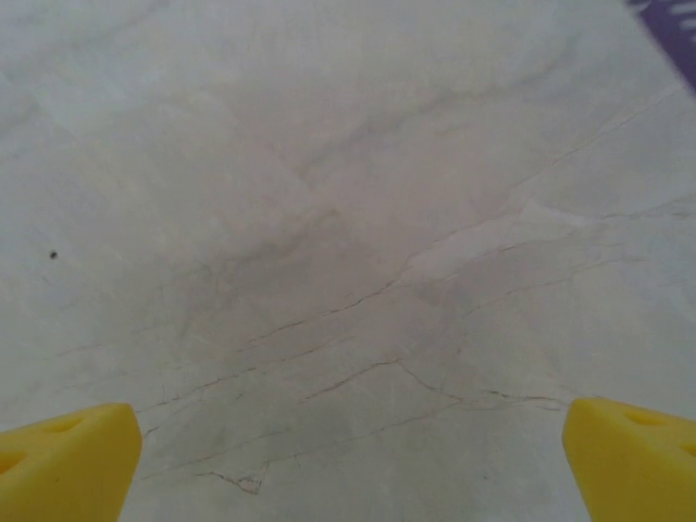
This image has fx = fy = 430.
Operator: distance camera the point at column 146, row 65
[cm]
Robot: Approx. 20.0 centimeters
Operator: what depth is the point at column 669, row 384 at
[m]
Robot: Approx. 0.164 meters
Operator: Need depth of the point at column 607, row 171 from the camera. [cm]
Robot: Approx. 19.9 centimeters
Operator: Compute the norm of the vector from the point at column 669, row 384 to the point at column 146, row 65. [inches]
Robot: Approx. 10.3 inches
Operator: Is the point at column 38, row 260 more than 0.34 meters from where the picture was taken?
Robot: No
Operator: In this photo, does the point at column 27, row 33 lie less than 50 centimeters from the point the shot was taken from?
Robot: Yes
